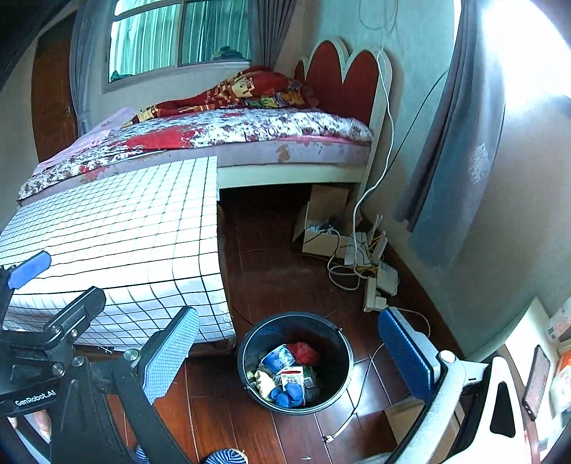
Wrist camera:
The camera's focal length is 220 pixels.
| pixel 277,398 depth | 41.8 centimeters |
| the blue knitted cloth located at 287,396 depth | 41.3 centimeters |
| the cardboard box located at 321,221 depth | 112.1 centimeters |
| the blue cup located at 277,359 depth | 49.1 centimeters |
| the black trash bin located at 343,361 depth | 42.7 centimeters |
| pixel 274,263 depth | 91.7 centimeters |
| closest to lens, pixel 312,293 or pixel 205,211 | pixel 205,211 |
